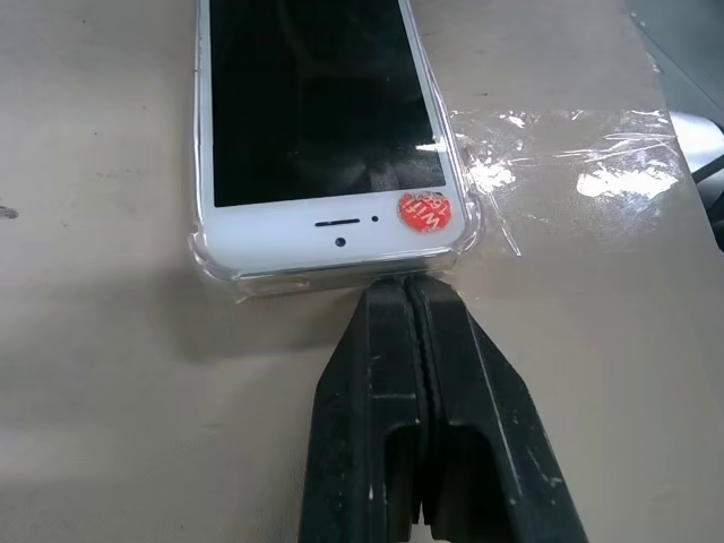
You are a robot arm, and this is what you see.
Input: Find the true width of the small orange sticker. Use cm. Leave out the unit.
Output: 1.1
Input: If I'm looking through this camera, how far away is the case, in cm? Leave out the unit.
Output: 8.9
